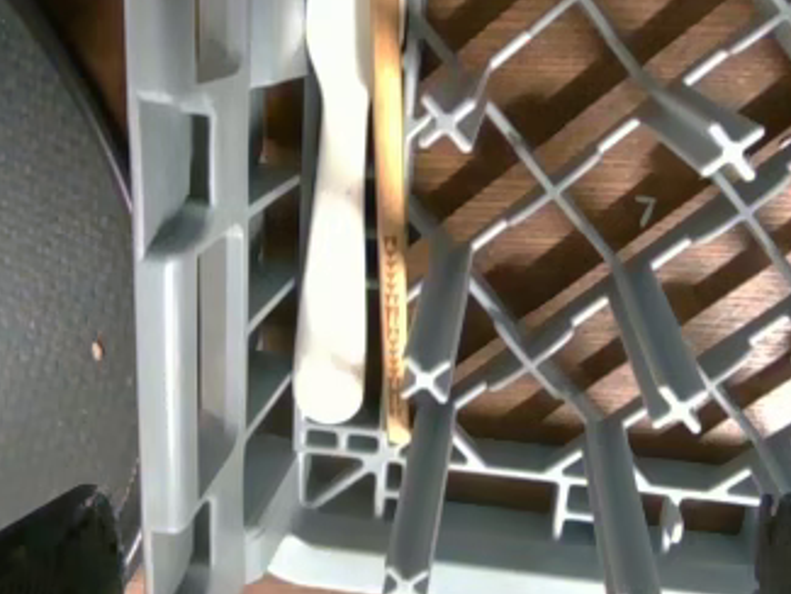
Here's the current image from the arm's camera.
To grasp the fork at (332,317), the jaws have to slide left.
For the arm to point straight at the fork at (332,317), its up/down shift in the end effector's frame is 5.0 cm down.
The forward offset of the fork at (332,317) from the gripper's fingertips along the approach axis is 13.8 cm.
